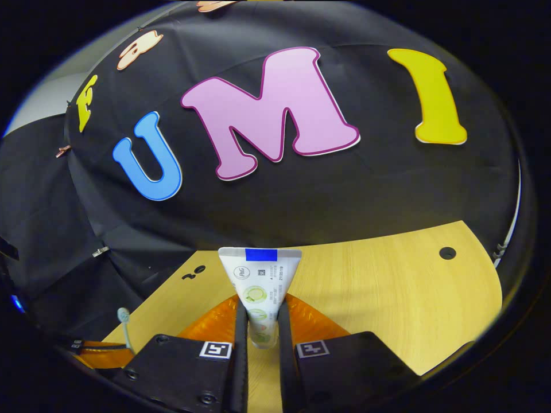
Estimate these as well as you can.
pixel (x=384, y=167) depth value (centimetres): 36.2
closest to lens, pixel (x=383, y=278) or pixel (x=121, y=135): pixel (x=383, y=278)
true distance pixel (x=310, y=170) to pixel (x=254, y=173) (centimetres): 13.5
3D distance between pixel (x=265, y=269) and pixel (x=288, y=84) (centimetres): 38.6
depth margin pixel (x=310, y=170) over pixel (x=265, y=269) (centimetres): 30.7
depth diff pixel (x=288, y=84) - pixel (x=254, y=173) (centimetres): -14.1
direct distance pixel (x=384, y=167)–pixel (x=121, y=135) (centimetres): 80.6
